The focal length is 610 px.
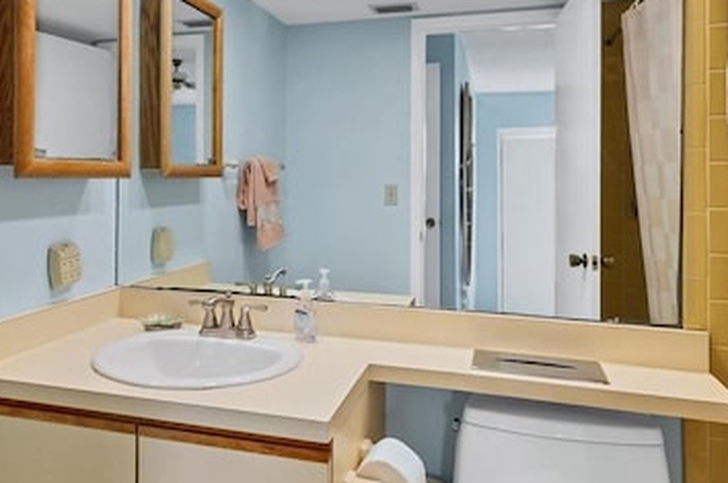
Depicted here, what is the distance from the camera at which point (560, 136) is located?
5.38 ft

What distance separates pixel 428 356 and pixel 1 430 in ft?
3.39

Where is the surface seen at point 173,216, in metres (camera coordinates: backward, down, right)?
(-2.00, -0.09, -0.64)

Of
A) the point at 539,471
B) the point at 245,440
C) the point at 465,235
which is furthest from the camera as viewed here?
the point at 465,235

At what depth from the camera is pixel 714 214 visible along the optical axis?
60.8 inches

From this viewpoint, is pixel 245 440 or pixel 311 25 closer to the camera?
pixel 245 440

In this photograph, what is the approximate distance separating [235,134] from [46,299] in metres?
0.73

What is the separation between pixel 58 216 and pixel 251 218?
56cm

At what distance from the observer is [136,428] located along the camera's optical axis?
131 centimetres

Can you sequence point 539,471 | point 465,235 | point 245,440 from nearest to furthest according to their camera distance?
1. point 245,440
2. point 539,471
3. point 465,235

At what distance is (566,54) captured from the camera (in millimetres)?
1602

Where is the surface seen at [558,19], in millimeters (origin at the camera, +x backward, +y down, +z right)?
(-1614, -605, 523)

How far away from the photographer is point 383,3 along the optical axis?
1.76 metres

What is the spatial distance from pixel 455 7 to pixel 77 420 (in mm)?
1433

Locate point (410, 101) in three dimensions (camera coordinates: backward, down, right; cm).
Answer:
(-177, -42, 13)

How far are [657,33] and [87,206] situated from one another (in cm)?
167

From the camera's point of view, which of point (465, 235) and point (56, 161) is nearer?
point (56, 161)

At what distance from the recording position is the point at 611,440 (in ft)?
4.86

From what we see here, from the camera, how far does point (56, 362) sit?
4.92 feet

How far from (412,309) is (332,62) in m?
0.78

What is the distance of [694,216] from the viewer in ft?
5.13

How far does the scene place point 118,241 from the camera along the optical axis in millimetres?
1936

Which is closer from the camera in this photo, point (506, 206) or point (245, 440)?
point (245, 440)
